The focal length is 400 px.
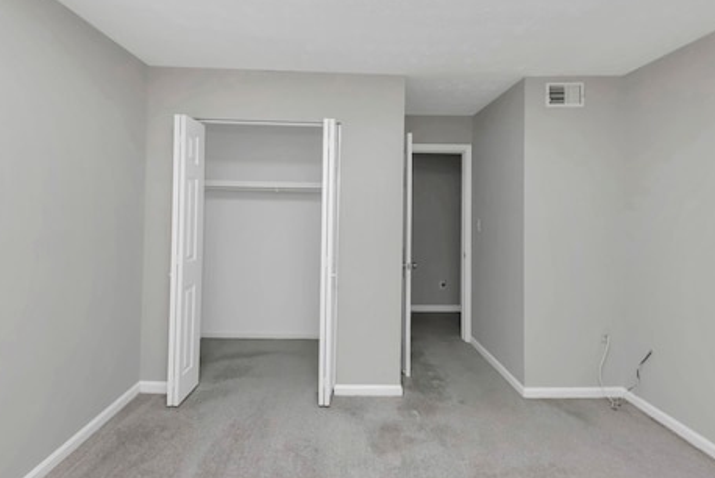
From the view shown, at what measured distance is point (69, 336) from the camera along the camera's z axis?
7.91 ft

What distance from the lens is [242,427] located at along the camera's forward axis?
9.20ft

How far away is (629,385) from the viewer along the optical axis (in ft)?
10.8

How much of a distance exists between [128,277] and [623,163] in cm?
398

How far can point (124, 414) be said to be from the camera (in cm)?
293

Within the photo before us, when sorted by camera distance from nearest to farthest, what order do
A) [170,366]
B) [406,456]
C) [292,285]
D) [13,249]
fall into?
[13,249]
[406,456]
[170,366]
[292,285]

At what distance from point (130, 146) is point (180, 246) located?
0.83 metres

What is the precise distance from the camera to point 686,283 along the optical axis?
274cm

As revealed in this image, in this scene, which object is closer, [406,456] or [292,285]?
[406,456]

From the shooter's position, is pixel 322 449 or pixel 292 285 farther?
pixel 292 285

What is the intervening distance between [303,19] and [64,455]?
2881 mm

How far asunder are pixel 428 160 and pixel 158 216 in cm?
401

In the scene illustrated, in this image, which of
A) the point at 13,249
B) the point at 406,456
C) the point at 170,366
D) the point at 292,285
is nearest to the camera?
the point at 13,249

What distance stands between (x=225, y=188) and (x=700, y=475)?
430 centimetres

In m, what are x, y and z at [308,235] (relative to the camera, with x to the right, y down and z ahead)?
(-0.56, -0.06, 4.49)

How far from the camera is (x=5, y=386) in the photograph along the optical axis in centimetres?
198

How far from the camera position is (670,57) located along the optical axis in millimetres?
2721

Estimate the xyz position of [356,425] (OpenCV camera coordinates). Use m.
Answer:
(-0.01, 1.26, 2.88)

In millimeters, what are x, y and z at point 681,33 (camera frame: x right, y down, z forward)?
(2002, -1277, 2392)

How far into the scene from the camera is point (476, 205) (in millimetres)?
4451

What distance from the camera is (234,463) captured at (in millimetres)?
2427

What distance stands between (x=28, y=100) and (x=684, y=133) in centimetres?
394
